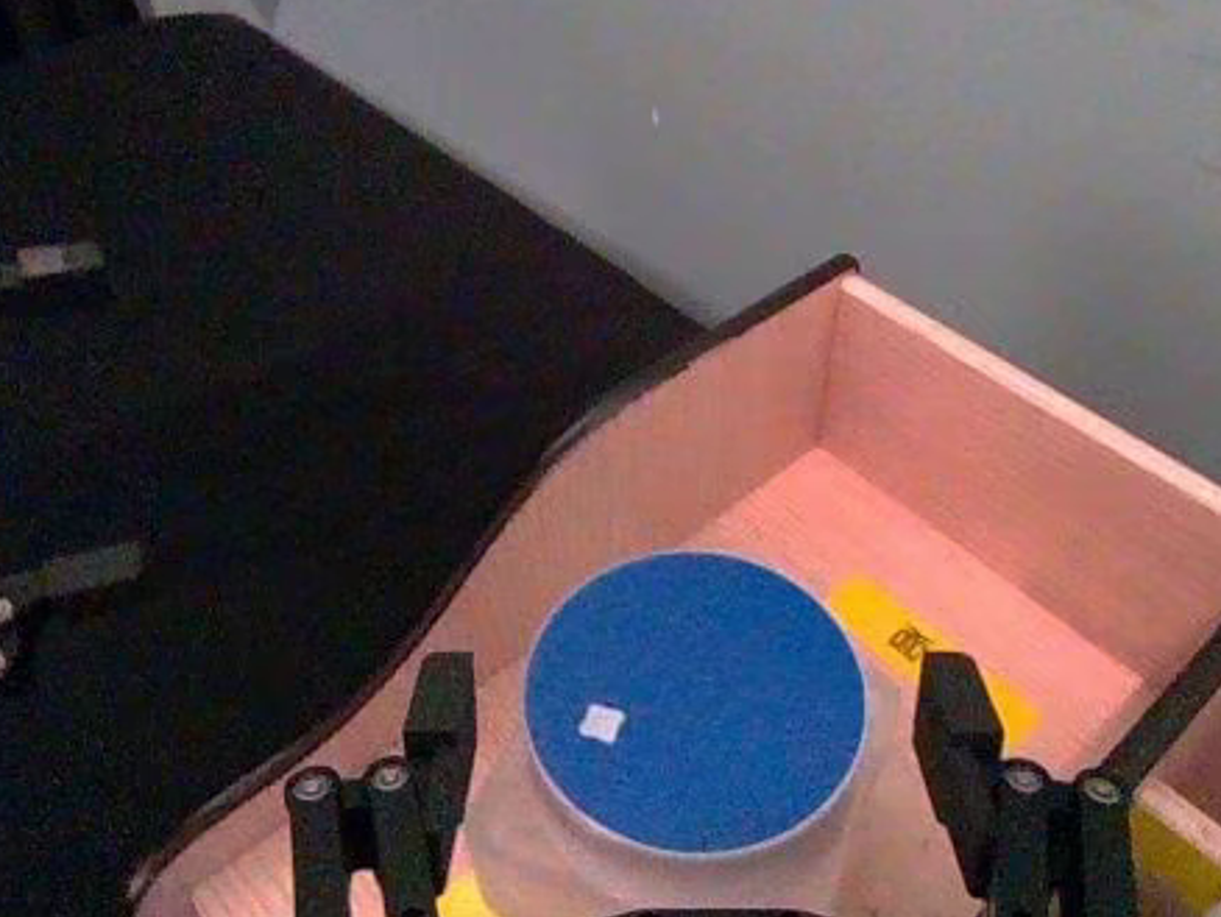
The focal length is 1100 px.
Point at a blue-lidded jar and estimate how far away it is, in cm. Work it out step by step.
Pixel: (692, 709)
Endpoints: (522, 710), (849, 806)
Size in pixels = sqrt((849 - 522)^2 + (806 - 710)^2) = 341 px
Physical size ≈ 5.0 cm
Depth = focal length * physical size / size in pixels = 1100 * 5.0 / 341 = 16.1 cm
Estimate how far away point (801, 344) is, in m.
0.252
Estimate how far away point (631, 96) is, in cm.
43.3
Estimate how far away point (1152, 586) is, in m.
0.217
